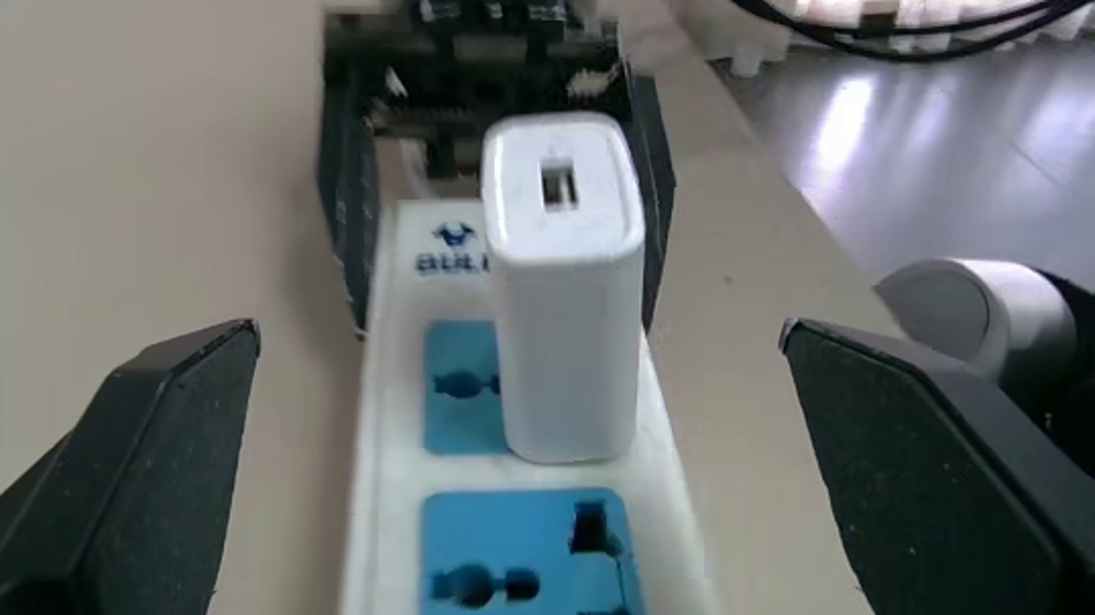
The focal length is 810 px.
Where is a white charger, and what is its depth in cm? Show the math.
Location: (558, 188)
Opposite edges: (555, 115), (586, 458)
Apparent size = sqrt((586 - 555)^2 + (458 - 115)^2) = 344 px
True size: about 5.7 cm
Distance from the camera = focal length * true size / apparent size = 810 * 5.7 / 344 = 13.4 cm
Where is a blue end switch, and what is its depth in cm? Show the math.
Location: (532, 595)
Opposite edges: (422, 597), (640, 591)
Apparent size = sqrt((640 - 422)^2 + (597 - 591)^2) = 218 px
True size: about 3.2 cm
Distance from the camera = focal length * true size / apparent size = 810 * 3.2 / 218 = 11.9 cm
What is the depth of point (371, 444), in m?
0.142
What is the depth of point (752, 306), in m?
0.208
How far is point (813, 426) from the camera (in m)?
0.097
